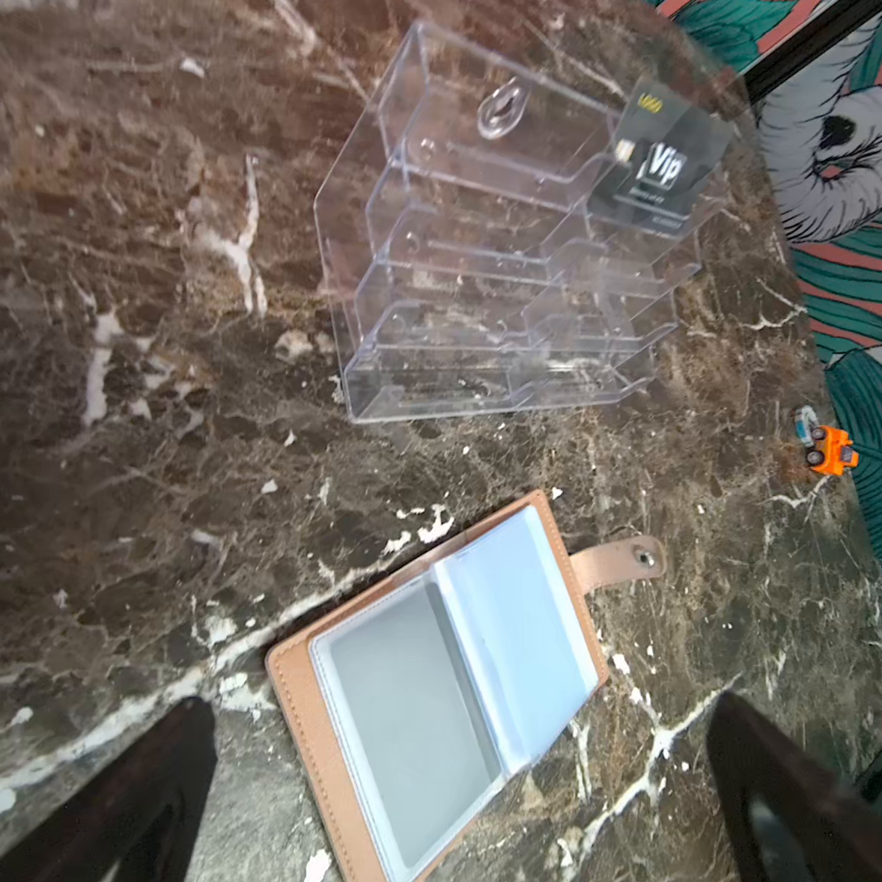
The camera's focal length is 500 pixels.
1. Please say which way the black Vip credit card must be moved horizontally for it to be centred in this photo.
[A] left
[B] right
A
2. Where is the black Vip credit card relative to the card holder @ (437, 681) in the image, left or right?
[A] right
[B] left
A
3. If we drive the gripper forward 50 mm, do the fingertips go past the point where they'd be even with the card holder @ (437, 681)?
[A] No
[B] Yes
A
